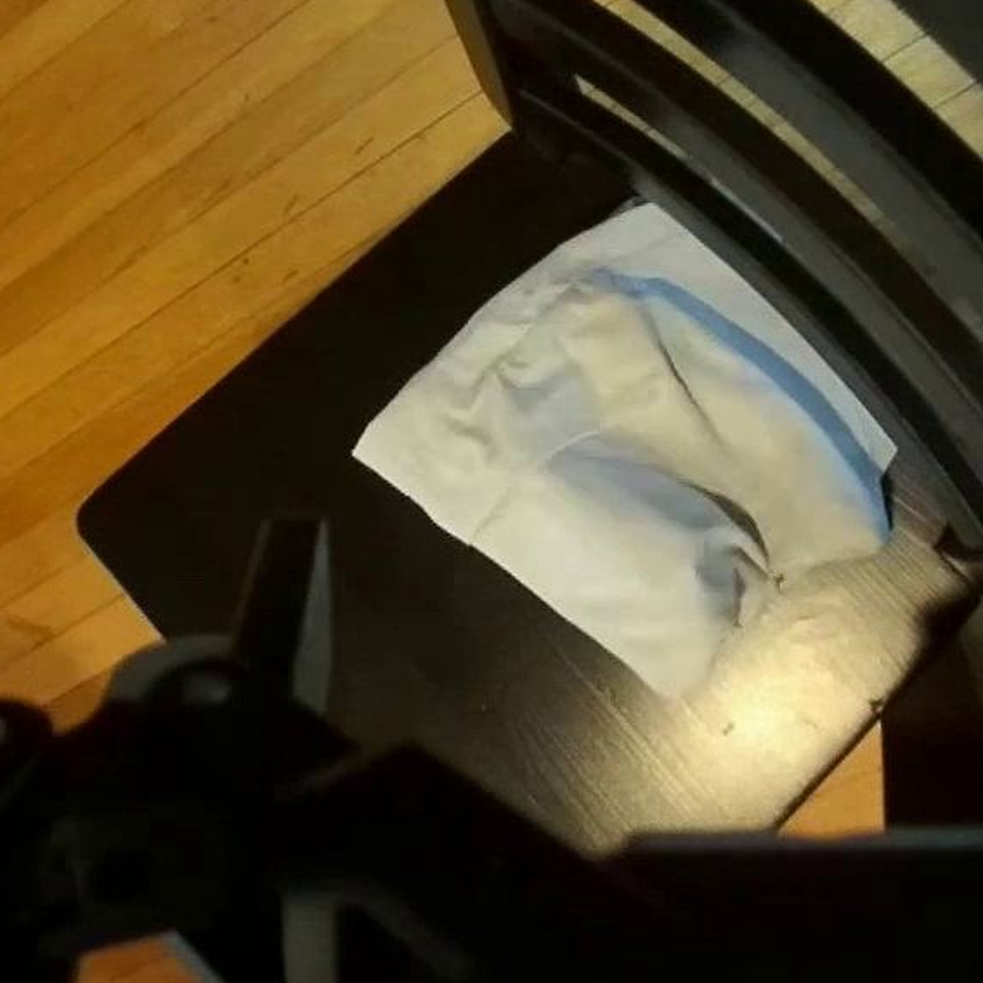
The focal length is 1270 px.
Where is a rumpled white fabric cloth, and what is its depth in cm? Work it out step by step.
Position in the image: (600, 444)
Edges: (484, 308), (767, 577)
Apparent size = √((767 − 484)² + (577 − 308)²) = 390 px
Physical size ≈ 22.8 cm
Distance from the camera = focal length × physical size ÷ apparent size = 1270 × 22.8 ÷ 390 = 74.2 cm
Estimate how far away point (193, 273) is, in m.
1.387
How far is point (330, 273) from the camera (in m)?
1.339
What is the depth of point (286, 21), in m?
1.343
